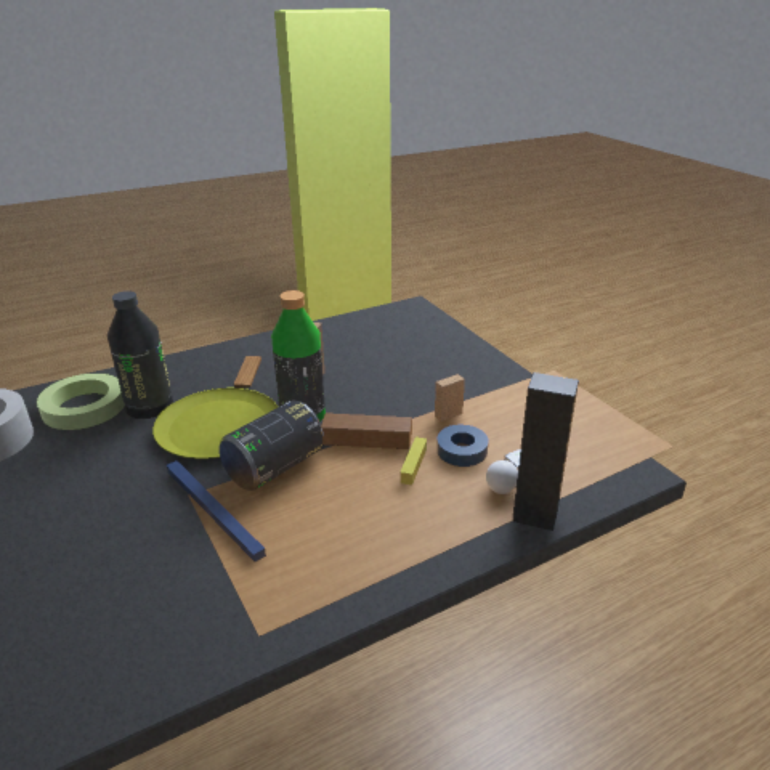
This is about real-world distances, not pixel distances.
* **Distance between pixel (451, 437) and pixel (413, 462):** 3.0 in
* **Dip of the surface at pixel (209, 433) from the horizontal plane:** 0°
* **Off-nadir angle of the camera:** 58°
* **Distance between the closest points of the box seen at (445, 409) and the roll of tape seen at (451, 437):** 1.4 in
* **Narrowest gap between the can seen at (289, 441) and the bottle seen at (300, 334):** 1.1 in
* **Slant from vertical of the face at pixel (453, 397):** 0°
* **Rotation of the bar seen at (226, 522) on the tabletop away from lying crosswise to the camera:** 49°
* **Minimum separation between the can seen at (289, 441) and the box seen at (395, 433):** 0.7 in
